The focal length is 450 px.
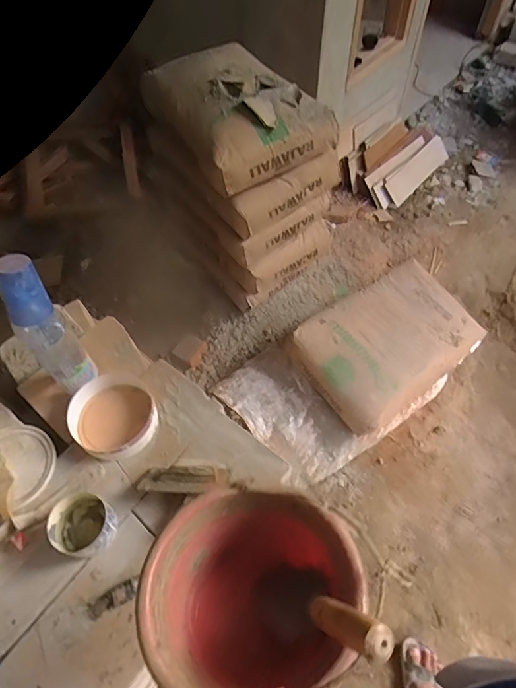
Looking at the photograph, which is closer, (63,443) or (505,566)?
(63,443)

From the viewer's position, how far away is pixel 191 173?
1367mm

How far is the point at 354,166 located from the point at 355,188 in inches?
4.46

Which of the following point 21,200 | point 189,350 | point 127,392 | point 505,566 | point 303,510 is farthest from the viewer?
point 21,200

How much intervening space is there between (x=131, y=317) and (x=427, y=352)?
1.201m

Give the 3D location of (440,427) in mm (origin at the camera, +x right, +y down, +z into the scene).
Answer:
(621, 284, 1519)

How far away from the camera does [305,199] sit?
1.413 meters

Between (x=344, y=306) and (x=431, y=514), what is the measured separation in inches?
27.34

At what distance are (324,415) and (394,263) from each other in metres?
1.007

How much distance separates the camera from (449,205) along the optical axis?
2.325 meters

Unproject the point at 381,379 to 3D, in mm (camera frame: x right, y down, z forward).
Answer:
(359, 103, 1303)

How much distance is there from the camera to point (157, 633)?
1.590ft

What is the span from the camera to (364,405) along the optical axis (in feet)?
4.194

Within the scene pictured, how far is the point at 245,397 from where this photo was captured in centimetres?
146.3

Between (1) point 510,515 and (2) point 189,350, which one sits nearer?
(1) point 510,515

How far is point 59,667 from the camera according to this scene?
76.8 centimetres

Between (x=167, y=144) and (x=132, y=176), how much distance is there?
98.1cm

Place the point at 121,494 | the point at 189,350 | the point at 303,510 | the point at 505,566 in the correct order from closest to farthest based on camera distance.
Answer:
the point at 303,510 < the point at 121,494 < the point at 505,566 < the point at 189,350

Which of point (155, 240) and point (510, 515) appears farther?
point (155, 240)

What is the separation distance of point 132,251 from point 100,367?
1.026m

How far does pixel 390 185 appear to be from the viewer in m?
2.482

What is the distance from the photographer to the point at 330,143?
1.287m

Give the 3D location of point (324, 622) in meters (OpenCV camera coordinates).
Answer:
(0.069, 0.288, 0.461)
